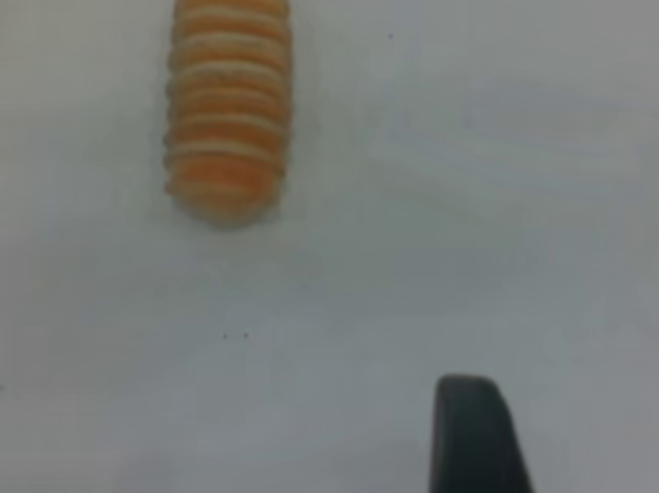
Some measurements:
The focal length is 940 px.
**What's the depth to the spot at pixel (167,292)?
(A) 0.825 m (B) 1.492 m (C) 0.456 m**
C

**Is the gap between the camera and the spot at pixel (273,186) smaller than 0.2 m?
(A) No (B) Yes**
A

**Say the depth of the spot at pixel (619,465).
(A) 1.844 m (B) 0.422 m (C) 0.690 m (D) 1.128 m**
B

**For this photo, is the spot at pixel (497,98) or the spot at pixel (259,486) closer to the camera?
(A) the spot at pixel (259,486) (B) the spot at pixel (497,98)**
A

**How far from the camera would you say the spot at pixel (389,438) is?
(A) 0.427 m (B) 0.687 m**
A

